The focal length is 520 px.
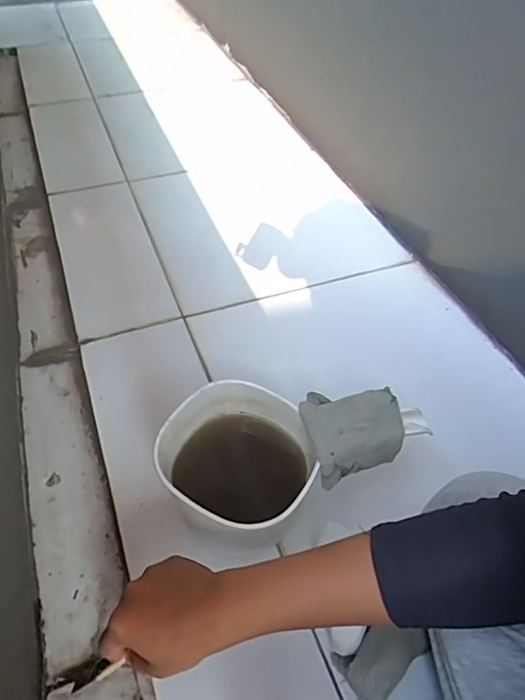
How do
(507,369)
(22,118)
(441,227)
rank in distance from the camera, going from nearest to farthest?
(507,369), (441,227), (22,118)

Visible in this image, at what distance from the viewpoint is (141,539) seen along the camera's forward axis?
0.538 meters

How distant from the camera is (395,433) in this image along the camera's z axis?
0.502m

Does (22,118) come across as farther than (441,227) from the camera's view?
Yes

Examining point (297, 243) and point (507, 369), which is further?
point (297, 243)

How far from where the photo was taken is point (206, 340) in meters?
0.722

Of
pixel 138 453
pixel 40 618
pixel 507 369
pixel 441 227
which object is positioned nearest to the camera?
pixel 40 618

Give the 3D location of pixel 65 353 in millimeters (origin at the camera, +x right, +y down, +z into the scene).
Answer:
(-270, 4, 709)

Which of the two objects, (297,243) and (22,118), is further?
(22,118)

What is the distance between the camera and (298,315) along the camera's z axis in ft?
2.447

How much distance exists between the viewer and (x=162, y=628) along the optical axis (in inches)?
14.68

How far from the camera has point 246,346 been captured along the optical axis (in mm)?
720

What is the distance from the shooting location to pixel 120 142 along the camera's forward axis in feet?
3.443

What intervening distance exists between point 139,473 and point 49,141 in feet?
2.643

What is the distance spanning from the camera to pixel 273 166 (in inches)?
49.81

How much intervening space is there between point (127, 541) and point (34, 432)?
193 mm

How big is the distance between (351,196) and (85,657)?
833 mm

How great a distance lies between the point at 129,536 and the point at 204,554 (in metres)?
0.083

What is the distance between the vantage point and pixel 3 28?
1.536 m

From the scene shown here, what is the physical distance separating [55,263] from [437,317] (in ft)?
1.972

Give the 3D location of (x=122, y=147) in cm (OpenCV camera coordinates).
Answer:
(-28.2, -40.9, 104.1)

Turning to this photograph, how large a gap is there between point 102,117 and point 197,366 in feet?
2.396

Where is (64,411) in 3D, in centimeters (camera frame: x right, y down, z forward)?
(-24.9, 7.8, 65.0)
